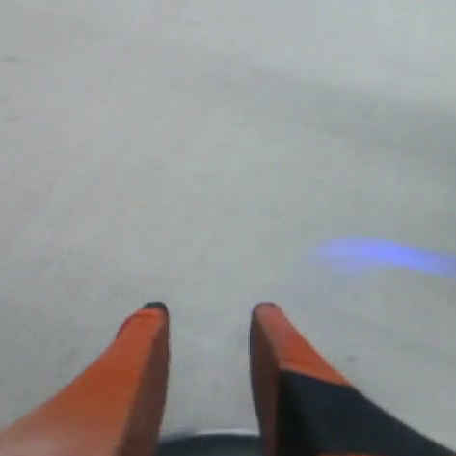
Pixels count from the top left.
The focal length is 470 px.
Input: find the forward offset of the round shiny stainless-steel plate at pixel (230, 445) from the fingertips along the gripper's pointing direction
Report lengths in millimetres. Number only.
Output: 84
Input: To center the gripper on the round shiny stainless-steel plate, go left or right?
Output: right
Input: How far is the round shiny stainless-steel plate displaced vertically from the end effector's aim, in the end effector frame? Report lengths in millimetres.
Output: down 125
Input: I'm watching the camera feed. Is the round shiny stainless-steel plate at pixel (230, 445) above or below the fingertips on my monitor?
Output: below
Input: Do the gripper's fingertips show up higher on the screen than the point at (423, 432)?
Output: yes
